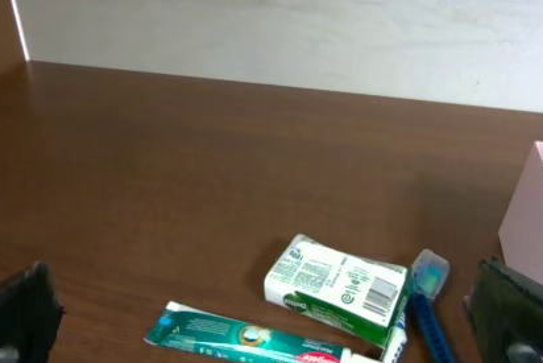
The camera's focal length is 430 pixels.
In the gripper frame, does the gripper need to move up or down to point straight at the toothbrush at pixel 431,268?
In the end effector's frame, pointing straight at the toothbrush at pixel 431,268 requires the gripper to move down.
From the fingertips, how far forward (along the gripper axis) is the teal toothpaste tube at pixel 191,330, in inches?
Depth-wise, along the approach, the teal toothpaste tube at pixel 191,330 lies in front of the fingers by 5 in.
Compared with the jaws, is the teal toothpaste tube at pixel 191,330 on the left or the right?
With the gripper as reference, the teal toothpaste tube at pixel 191,330 sits to the left.
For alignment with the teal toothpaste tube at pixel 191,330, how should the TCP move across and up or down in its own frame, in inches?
Aligning the claw with the teal toothpaste tube at pixel 191,330 in gripper coordinates takes 2 in to the left and 6 in down.
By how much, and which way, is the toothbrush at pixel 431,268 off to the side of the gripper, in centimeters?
The off-center distance of the toothbrush at pixel 431,268 from the gripper centerline is 12 cm to the right.
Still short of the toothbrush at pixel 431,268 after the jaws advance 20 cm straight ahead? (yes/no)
no
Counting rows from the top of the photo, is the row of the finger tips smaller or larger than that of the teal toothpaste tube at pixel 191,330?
The row number is smaller for the finger tips.
